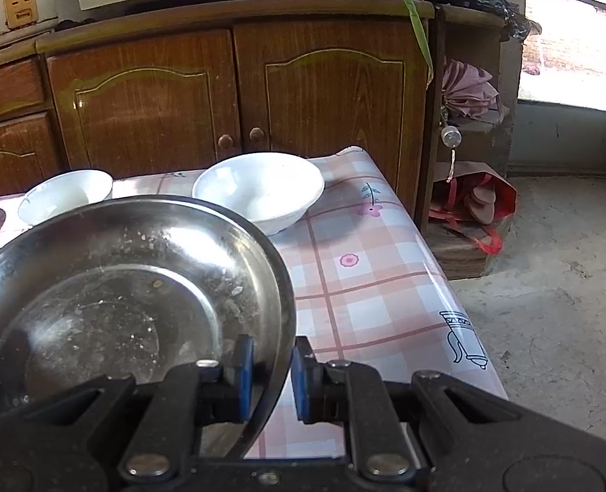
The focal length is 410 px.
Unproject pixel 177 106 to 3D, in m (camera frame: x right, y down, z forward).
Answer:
(-0.235, -0.266, 0.721)

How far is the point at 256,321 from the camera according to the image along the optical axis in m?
0.17

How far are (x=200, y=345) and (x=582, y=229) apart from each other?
1.57 metres

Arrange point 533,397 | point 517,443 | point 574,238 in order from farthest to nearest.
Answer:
point 574,238, point 533,397, point 517,443

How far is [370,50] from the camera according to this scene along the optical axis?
70.4 cm

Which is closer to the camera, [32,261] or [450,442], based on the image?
[450,442]

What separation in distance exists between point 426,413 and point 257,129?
746 mm

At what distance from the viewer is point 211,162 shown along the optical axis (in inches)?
31.18

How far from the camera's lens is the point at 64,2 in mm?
908

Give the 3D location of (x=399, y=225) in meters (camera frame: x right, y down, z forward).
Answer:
(0.110, -0.023, 0.459)

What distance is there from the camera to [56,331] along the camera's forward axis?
18.1 centimetres

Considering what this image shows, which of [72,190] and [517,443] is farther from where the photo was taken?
[72,190]

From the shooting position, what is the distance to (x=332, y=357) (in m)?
0.33

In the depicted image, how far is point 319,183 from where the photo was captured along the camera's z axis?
46.8 centimetres

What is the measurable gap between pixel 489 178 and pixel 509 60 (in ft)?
1.67

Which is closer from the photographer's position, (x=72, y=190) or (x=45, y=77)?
(x=72, y=190)

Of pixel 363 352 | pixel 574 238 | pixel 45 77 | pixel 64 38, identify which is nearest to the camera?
pixel 363 352

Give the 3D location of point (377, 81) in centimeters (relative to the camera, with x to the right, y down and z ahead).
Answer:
(14.9, -31.6, 74.0)

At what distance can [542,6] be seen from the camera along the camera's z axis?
1274mm

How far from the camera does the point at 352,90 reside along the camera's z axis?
74.7 centimetres

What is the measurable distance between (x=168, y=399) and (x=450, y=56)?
1.12 meters

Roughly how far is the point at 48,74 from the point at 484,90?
1015mm

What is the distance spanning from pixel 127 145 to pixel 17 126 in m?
0.27
